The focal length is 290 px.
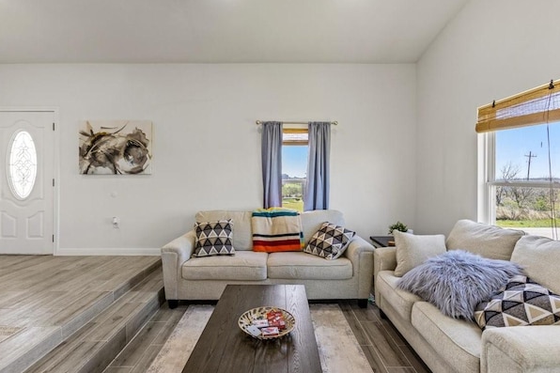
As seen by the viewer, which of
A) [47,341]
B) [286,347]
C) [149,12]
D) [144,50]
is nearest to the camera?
[286,347]

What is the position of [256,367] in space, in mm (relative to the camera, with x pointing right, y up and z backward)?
(-113, -855, -1366)

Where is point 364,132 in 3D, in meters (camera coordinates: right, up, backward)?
(1.16, 0.76, -3.96)

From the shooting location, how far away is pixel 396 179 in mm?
3990

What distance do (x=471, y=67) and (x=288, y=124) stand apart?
2.09 m

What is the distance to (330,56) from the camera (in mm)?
3755

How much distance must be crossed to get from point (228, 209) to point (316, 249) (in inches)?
56.9

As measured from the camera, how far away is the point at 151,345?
7.43 ft

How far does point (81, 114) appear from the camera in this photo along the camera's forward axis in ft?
12.9

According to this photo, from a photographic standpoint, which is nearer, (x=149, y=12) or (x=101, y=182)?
(x=149, y=12)

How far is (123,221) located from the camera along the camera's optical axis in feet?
13.0

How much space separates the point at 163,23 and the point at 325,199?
9.36 feet

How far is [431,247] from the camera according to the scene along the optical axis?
2447 millimetres

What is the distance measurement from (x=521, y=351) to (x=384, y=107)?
3336mm

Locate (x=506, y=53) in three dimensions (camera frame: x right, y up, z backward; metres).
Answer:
(1.88, 1.11, -2.38)

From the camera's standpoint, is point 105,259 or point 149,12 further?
point 105,259

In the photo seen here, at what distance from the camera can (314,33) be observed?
3.33m

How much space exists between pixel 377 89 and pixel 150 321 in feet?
12.6

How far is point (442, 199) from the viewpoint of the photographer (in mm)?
3349

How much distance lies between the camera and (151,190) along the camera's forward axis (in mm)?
3956

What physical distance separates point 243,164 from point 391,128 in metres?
2.10

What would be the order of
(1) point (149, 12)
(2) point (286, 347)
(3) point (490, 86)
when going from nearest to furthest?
(2) point (286, 347)
(3) point (490, 86)
(1) point (149, 12)

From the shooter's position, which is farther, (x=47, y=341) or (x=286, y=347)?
(x=47, y=341)
